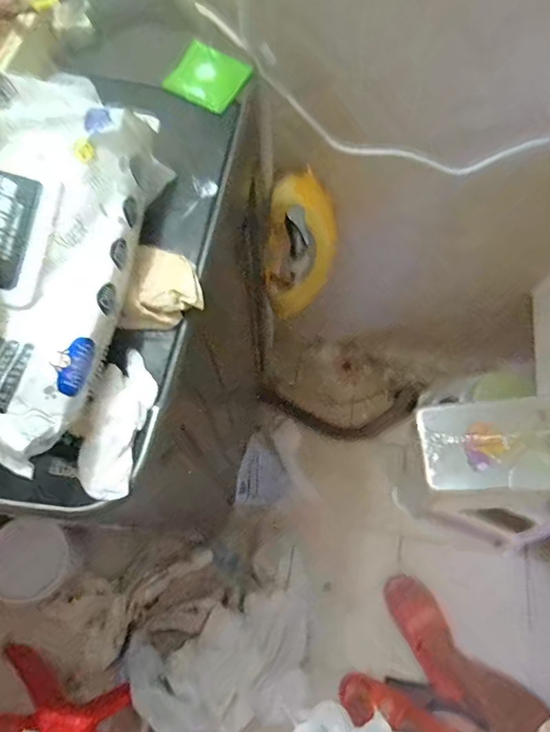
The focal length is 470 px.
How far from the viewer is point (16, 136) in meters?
0.321

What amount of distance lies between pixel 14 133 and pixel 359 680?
44.66 inches

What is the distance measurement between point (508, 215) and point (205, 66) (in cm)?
58.2

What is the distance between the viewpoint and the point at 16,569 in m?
1.002

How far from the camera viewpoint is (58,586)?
1.027m

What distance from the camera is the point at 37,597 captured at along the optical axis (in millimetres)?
1005

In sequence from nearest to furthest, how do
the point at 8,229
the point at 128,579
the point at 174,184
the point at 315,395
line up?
1. the point at 8,229
2. the point at 174,184
3. the point at 128,579
4. the point at 315,395

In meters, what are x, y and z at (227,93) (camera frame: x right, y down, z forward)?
(-0.045, -0.258, 0.443)

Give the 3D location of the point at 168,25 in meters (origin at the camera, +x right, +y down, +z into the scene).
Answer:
(-0.114, -0.364, 0.498)

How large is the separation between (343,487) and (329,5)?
3.172 ft

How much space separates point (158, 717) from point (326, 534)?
49.3cm

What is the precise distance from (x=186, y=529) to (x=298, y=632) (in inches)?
12.88

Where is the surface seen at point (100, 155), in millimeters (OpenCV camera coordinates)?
(-127, -153, 338)

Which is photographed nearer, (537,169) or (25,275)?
(25,275)

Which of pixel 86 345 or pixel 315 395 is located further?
pixel 315 395

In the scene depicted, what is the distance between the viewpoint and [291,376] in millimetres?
1225

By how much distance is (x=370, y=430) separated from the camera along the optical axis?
1.231m

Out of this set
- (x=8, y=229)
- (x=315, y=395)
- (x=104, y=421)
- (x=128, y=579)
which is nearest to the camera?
(x=8, y=229)

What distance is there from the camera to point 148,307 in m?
0.370

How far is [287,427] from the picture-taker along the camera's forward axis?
1183 millimetres

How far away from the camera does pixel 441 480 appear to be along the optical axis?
1.063 ft

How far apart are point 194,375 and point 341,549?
0.551 metres

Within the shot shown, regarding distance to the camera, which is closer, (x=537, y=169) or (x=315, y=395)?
(x=537, y=169)
